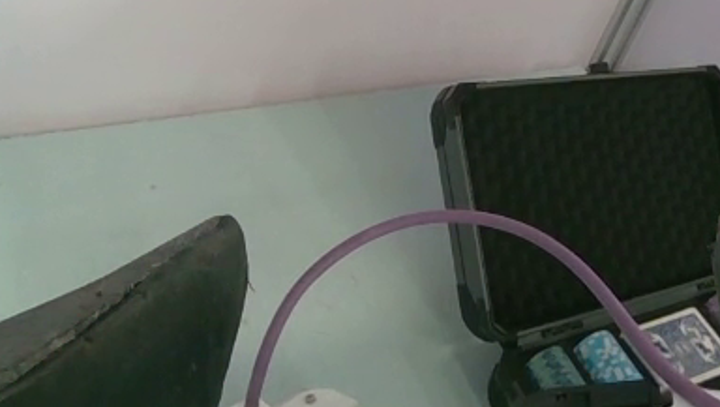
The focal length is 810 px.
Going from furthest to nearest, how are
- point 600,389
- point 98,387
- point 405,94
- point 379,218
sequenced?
point 405,94 > point 379,218 > point 600,389 > point 98,387

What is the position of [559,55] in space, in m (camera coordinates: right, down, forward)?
(0.266, -0.197, 1.036)

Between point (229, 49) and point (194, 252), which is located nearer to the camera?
point (194, 252)

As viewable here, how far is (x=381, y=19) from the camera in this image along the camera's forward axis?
851 mm

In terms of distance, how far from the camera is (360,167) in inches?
32.59

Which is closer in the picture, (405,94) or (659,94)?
(659,94)

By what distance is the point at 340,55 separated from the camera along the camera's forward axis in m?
0.863

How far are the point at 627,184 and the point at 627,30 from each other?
1.317 ft

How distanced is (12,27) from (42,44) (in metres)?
0.029

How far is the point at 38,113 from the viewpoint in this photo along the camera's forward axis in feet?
2.482

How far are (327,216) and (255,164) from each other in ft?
0.292

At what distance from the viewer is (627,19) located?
1022 mm

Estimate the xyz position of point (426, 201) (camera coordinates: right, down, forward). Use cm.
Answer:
(7.0, -0.3, 81.5)

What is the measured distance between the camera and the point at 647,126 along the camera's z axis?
72.9cm

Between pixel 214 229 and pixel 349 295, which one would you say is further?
pixel 349 295

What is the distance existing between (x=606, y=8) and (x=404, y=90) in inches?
12.05

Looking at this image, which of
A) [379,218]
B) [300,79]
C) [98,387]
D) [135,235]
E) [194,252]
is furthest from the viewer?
[300,79]

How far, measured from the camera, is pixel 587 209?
2.280ft

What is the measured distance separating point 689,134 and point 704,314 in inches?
6.92

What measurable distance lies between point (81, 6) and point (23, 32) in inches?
1.93

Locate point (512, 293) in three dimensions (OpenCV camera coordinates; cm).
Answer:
(12.7, 7.3, 65.8)

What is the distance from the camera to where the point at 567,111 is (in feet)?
2.245

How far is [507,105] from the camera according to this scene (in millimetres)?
658
